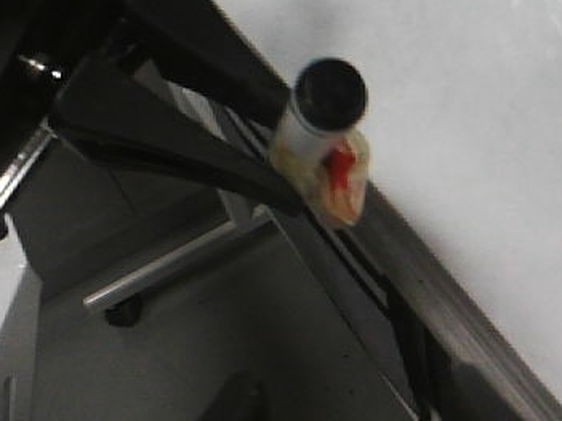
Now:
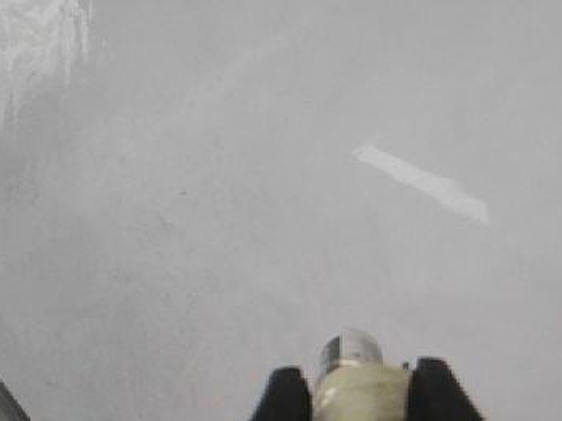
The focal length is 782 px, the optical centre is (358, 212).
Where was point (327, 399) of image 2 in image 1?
moved
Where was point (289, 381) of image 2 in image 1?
on the gripper
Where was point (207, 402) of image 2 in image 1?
[432, 13]
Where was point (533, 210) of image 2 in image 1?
out of view
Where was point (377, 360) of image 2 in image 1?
moved
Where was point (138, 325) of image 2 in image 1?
out of view
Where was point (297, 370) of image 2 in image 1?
on the gripper
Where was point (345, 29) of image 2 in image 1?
out of view
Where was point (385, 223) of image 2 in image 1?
out of view
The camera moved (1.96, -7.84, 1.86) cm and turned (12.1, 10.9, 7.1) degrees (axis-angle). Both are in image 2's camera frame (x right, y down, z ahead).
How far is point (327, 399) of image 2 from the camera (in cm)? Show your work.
Same point in image 1: it moved, so can't triangulate
Estimated depth ≈ 10.5 cm
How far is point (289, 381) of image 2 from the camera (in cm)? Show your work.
Same point in image 1: it moves with the camera, so can't triangulate
Estimated depth ≈ 10.6 cm
